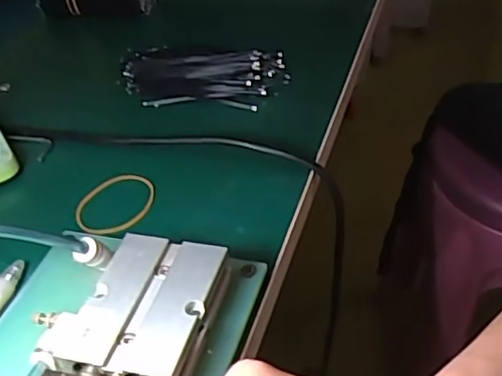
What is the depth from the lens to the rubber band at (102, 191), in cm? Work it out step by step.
Edge pixels: (80, 230), (151, 181)
Actual span parallel to the image plane ≈ 5.3 cm
Apparent span = √((151 - 80)² + (230 - 181)²) = 86 px
Focal length ≈ 600 px
Distance from the camera = focal length · actual span / apparent span = 600 · 5.3 / 86 = 37.0 cm
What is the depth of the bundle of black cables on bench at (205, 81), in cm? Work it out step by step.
Edge pixels: (121, 79), (290, 79)
Actual span parallel to the image plane ≈ 12.6 cm
Apparent span = 290 - 121 = 169 px
Distance from the camera = focal length · actual span / apparent span = 600 · 12.6 / 169 = 44.7 cm
